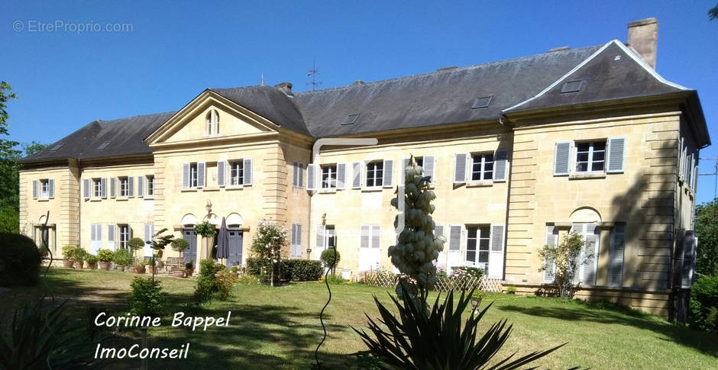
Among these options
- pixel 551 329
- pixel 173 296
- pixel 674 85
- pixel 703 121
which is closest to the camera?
pixel 551 329

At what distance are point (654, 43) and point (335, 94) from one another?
48.1 feet

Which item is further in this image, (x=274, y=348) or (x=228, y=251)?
(x=228, y=251)

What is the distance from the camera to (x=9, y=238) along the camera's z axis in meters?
11.6

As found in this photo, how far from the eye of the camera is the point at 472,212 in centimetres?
1769

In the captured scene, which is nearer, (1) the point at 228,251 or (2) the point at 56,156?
(1) the point at 228,251

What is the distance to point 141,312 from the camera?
7301mm

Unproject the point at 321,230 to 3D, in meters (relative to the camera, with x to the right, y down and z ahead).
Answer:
(-1.81, 2.16, 20.89)

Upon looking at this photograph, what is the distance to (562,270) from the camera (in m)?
14.9

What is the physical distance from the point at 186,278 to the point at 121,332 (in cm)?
1200

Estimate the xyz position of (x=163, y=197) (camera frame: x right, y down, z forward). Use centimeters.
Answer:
(-1029, 68, 2294)

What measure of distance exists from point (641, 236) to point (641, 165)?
230 centimetres

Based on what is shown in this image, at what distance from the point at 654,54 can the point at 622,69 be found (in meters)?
2.28

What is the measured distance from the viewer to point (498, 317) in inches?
424

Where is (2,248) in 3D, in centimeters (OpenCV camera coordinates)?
(-926, 165, 1134)

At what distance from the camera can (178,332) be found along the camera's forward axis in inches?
289

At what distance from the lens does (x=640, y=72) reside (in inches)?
598

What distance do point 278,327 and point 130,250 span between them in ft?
62.3

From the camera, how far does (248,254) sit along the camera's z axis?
20.1 meters

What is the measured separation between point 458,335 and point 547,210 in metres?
13.9

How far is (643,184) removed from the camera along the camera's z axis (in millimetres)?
14266

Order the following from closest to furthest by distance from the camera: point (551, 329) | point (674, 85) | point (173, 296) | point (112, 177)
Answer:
point (551, 329), point (173, 296), point (674, 85), point (112, 177)

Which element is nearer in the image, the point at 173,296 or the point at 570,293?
the point at 173,296
